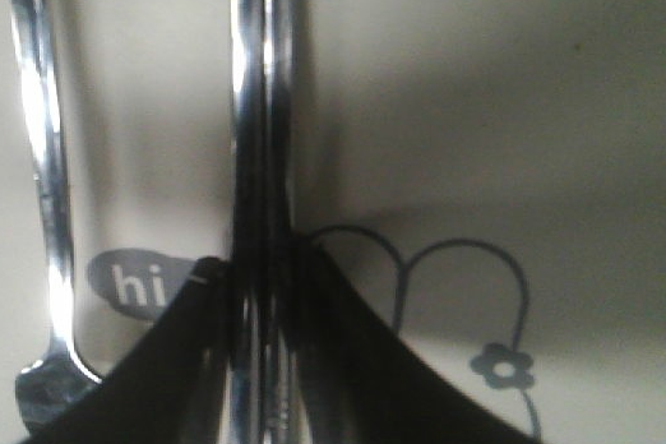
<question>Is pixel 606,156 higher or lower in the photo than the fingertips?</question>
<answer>Higher.</answer>
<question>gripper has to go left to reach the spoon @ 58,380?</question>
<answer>Yep.</answer>
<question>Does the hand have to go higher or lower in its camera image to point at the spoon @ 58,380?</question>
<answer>Down.</answer>
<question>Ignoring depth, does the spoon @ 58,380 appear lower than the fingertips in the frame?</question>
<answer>Yep.</answer>
